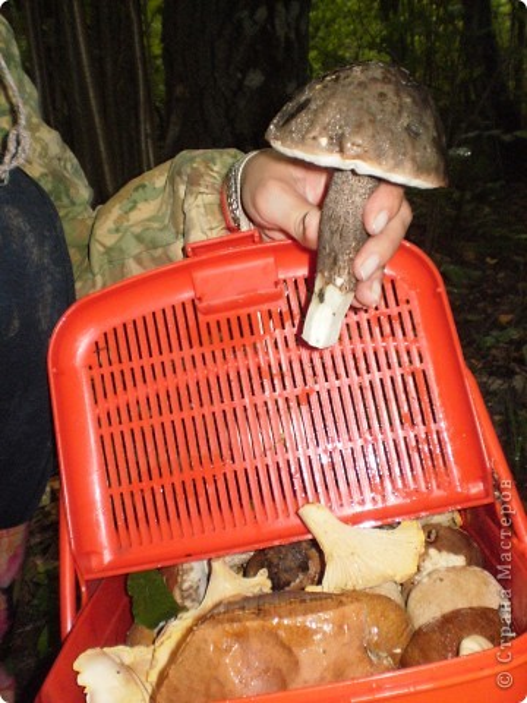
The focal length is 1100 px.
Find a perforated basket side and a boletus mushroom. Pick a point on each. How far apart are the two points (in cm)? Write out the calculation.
Perforated basket side: pixel (252, 410), depth: about 73.3 cm
Boletus mushroom: pixel (359, 158), depth: about 60.9 cm
Offset in the image plane: about 15.8 cm
Depth offset = 73.3 - 60.9 = 12.4 cm
Total distance = sqrt(offset in the image plane^2 + depth offset^2) = sqrt(15.8^2 + 12.4^2) = 20.1 cm
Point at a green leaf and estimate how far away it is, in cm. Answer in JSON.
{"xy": [151, 599], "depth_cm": 73.6}
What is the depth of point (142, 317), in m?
0.744
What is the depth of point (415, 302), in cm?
73.7
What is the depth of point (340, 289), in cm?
67.3
